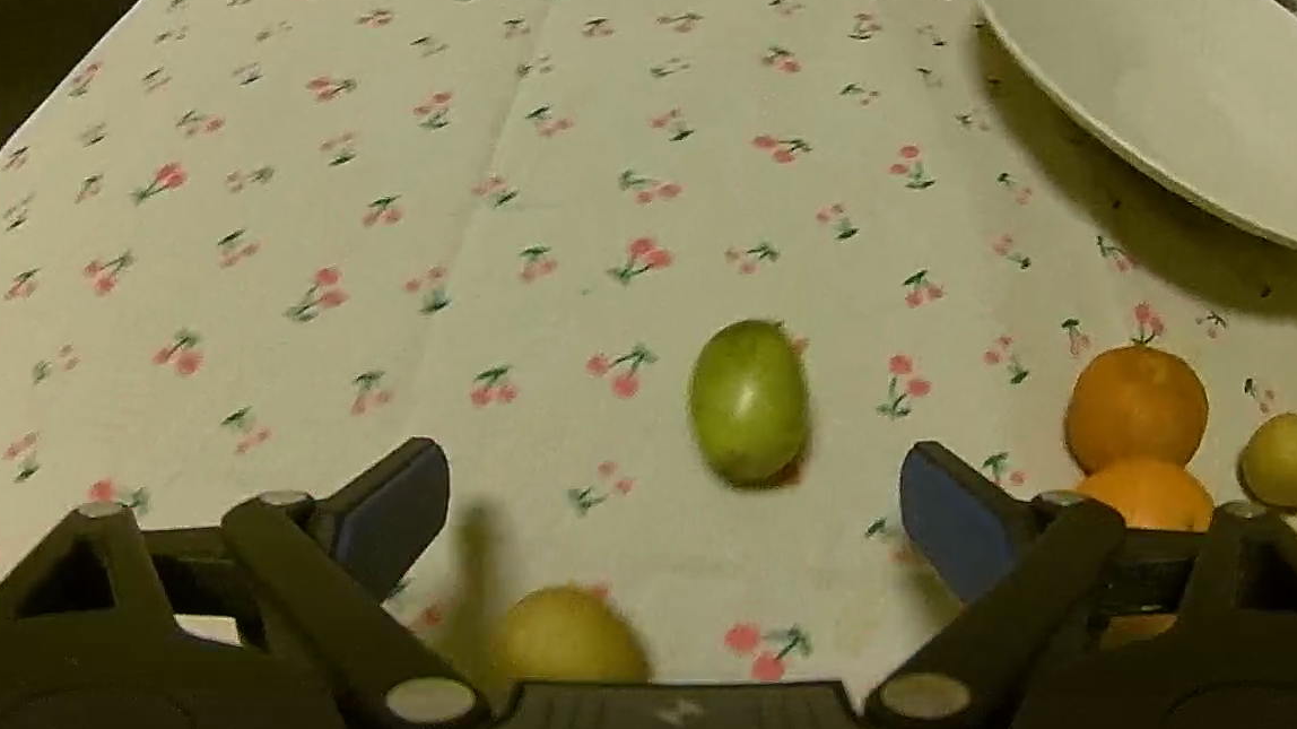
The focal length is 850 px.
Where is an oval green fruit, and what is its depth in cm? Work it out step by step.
Position in the image: (749, 416)
Opposite edges: (741, 321), (754, 488)
Apparent span = √((754 − 741)² + (488 − 321)²) = 168 px
Actual span ≈ 3.7 cm
Distance from the camera = focal length × actual span ÷ apparent span = 850 × 3.7 ÷ 168 = 18.7 cm
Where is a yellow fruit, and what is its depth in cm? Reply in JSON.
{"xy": [564, 636], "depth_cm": 13.8}
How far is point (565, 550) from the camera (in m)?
0.170
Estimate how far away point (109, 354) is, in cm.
18.6
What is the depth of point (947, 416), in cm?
20.0
